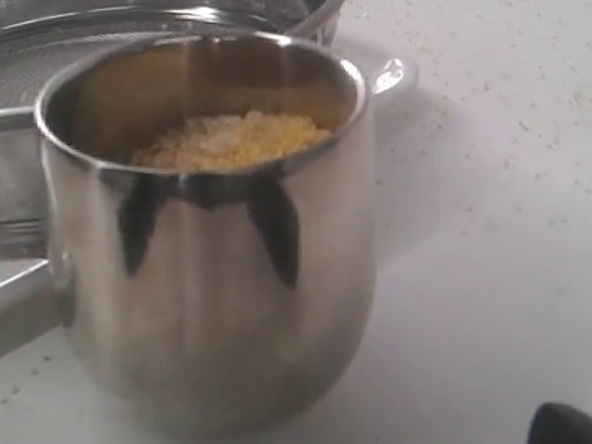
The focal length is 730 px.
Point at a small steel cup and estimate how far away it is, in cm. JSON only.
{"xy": [214, 289], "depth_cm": 13.9}
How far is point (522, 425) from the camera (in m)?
0.176
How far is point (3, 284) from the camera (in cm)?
21.4
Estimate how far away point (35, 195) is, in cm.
20.2
